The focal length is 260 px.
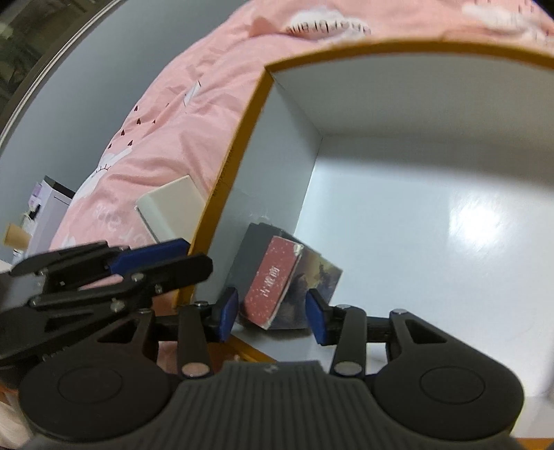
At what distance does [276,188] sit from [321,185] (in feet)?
0.17

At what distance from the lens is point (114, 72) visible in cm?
96.8

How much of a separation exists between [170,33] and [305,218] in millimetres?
1626

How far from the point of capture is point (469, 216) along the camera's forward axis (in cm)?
17.3

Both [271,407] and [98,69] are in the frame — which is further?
[98,69]

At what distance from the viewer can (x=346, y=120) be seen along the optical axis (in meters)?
0.22

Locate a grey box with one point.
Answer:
(248, 252)

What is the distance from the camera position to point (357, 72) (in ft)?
0.50

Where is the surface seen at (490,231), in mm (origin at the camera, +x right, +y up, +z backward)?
(178, 1, -159)

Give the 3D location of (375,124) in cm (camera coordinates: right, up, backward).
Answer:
(9.0, 9.8, -20.8)

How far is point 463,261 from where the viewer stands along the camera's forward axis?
0.550 feet

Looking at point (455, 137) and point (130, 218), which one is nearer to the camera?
point (455, 137)

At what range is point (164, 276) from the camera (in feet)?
0.47

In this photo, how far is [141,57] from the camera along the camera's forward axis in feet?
3.46

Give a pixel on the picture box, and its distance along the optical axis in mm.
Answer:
(317, 280), 189 mm

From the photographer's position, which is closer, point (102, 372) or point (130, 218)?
point (102, 372)

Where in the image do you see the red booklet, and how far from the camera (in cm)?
[272, 283], 17.0 cm

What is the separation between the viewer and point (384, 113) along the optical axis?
18.8cm

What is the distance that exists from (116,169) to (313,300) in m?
0.28

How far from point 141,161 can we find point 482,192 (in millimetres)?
353
